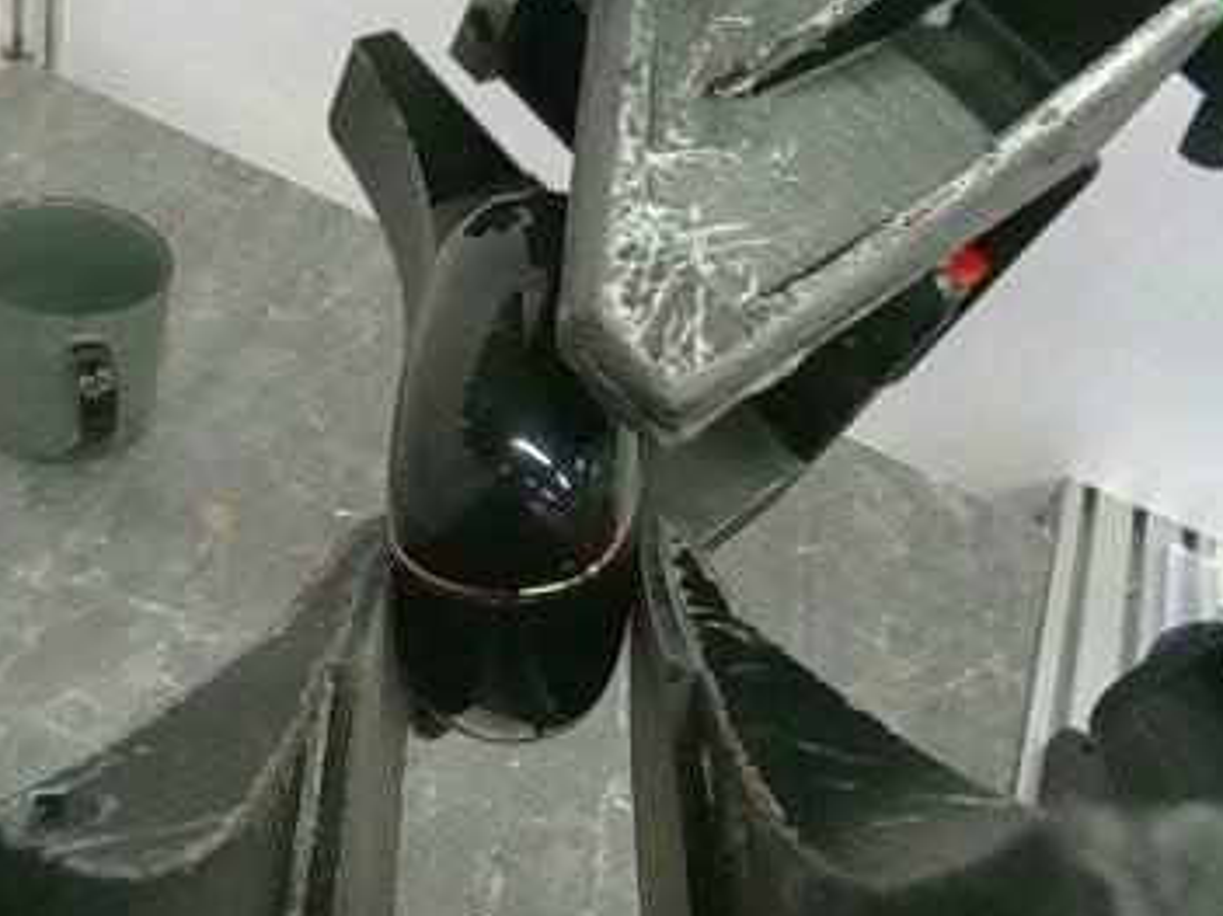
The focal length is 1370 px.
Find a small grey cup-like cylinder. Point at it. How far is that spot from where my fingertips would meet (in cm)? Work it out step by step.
Where the fingertips would meet: pixel (524, 552), depth ≈ 14.9 cm
Small grey cup-like cylinder: pixel (57, 273), depth ≈ 61.2 cm
Forward = object depth - fingertip depth = 61.2 - 14.9 = 46.3 cm
Right of the fingertips ≈ -21.5 cm
Down from the fingertips ≈ -6.7 cm
Total distance = √(forward² + right² + down²) = √(46.3² + (-21.5)² + (-6.7)²) = 51.5 cm
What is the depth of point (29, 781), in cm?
48.9
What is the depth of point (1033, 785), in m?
0.604
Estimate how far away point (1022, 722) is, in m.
0.635
